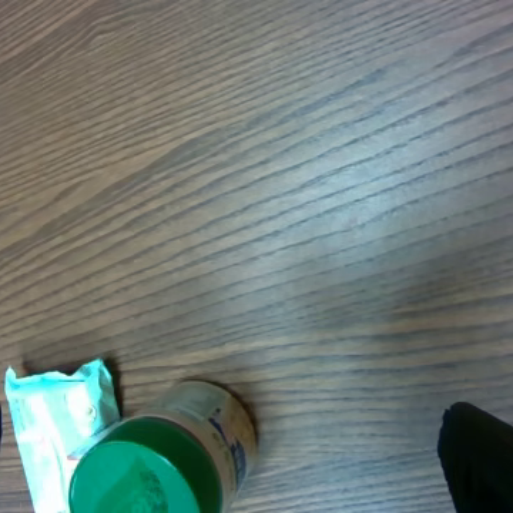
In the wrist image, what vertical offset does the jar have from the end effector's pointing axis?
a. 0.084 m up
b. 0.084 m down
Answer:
b
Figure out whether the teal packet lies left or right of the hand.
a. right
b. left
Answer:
b
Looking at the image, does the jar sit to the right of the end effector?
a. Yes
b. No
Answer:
b
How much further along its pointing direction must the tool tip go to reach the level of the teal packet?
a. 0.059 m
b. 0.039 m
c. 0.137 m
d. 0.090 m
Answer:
c
